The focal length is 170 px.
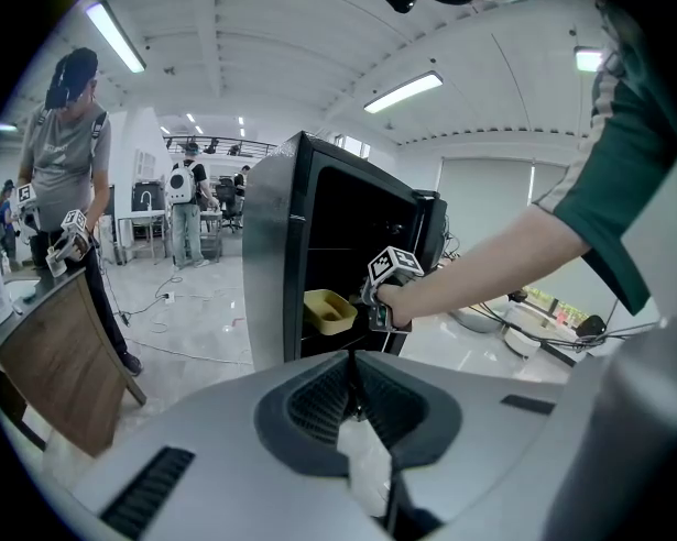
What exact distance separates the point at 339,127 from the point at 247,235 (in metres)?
3.54

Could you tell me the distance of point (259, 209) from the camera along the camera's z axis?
0.983 feet

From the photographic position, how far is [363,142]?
3.02m

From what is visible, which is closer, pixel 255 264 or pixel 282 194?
pixel 282 194

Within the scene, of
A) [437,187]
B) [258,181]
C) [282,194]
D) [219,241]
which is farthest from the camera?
[437,187]

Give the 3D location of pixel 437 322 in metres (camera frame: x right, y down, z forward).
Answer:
(1.167, 0.621, 1.732)

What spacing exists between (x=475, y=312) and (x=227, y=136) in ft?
28.27

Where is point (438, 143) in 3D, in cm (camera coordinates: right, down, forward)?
(191.8, -249.1, 245.2)

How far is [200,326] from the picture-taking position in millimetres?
1124

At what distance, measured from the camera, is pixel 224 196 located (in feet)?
9.22

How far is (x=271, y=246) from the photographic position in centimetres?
25.6

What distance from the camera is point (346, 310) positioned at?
46.3cm

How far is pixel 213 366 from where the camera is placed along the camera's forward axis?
0.85 metres

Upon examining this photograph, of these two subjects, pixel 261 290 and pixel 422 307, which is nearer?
pixel 422 307

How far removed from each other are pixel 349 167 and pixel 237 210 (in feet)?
12.01

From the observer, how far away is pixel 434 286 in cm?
24.0

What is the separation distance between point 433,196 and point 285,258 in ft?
1.30

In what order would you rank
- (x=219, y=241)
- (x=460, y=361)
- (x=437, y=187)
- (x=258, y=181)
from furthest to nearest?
(x=437, y=187) > (x=219, y=241) > (x=460, y=361) > (x=258, y=181)

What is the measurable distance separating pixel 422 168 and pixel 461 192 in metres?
1.04

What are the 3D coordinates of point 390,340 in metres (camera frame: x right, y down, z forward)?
(0.172, 0.235, 0.515)

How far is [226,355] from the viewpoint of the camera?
94.9 centimetres

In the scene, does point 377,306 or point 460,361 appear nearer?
point 377,306

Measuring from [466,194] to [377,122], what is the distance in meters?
2.17
